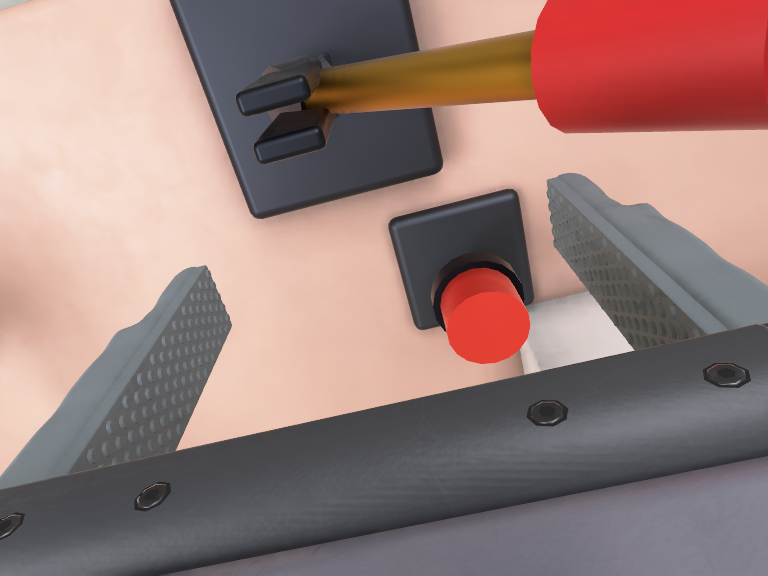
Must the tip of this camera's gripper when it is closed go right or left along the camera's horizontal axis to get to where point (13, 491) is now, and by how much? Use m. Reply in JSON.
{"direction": "left", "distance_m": 0.052}

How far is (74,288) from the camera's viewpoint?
0.448 meters

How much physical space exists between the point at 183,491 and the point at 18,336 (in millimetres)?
480

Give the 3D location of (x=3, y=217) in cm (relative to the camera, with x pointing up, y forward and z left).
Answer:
(5.2, 42.1, 28.2)

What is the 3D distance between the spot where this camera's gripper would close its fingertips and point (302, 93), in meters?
0.081

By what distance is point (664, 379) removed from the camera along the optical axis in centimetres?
6.7

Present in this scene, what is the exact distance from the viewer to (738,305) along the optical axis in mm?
93

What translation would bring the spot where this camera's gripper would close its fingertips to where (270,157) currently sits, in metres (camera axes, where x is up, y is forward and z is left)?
(0.043, 0.047, 0.045)

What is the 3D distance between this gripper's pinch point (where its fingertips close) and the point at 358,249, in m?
0.255

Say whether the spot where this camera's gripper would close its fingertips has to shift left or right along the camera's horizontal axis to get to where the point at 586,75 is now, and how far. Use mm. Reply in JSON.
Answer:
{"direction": "right", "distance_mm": 56}

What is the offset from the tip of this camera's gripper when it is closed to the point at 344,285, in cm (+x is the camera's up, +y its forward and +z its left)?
(-0.8, 26.7, 3.0)

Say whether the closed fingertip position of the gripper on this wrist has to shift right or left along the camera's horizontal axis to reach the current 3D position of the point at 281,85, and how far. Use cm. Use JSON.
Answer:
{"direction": "left", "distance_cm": 3.9}

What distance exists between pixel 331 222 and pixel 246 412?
19.6 centimetres

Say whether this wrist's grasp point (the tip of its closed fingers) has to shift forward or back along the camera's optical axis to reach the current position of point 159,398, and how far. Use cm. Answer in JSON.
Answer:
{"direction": "back", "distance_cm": 4.8}

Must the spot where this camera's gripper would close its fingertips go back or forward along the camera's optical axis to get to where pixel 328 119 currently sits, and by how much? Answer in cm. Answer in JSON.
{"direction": "forward", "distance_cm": 7.3}

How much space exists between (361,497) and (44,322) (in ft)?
1.580

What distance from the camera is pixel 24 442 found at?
51.4 cm

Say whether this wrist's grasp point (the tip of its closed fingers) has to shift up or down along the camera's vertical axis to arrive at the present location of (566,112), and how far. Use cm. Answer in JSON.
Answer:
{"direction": "up", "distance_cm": 4.1}

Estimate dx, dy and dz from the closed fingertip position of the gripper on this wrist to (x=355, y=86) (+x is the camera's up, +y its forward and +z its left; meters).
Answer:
(0.077, 0.061, 0.011)

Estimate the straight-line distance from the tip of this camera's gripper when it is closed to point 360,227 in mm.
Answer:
249
